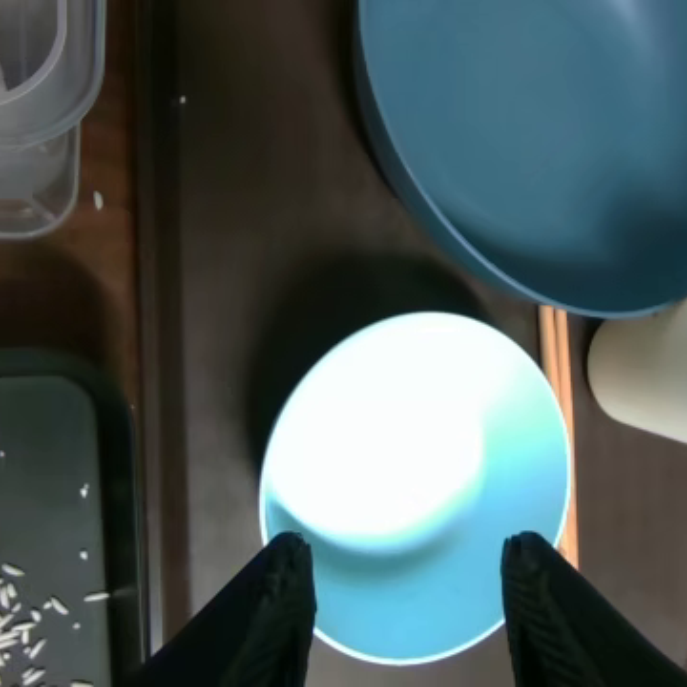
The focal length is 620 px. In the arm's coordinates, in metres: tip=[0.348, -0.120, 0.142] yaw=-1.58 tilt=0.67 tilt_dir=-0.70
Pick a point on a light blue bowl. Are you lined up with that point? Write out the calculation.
Light blue bowl: pixel (426, 392)
Where the gripper would land, going straight down: (219, 449)
Offset right in the image ≈ 0.081 m
Offset up in the image ≈ 0.021 m
Image right, in the arm's axes = (cos(yaw), sin(yaw)) = (cos(-1.58), sin(-1.58)) = (-0.009, -1.000)
Image up, in the arm's axes = (-sin(yaw), cos(yaw)) = (1.000, -0.009)
Move = offset right · image right + offset up · image up = 0.081 · (-0.009, -1.000) + 0.021 · (1.000, -0.009) = (0.020, -0.081) m
Target = tip + move = (0.348, -0.120) + (0.020, -0.081) = (0.368, -0.201) m
Length of the move = √(0.020² + (-0.081)²) = 0.083 m
Lined up (within 0.02 m)? 0.083 ≥ 0.02, so no
